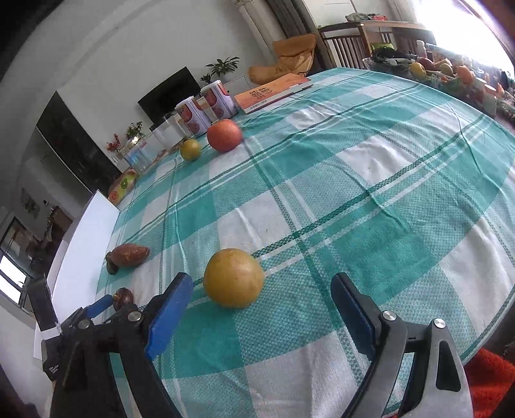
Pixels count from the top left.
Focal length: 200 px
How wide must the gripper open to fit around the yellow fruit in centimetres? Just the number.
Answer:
4.6
